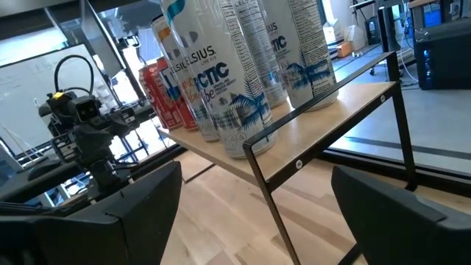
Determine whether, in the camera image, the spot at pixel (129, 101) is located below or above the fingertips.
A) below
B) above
B
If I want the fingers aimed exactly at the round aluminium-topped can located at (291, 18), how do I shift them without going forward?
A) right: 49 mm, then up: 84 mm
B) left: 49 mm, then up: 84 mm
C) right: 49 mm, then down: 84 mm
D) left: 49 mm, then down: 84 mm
A
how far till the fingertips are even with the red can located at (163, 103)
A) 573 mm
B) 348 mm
B
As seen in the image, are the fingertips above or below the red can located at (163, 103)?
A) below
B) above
A
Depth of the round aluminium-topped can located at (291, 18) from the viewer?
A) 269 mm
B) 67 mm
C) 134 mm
A
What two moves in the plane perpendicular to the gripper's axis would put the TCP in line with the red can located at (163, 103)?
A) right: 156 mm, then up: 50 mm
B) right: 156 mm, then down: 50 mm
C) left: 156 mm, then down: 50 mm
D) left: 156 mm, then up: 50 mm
C
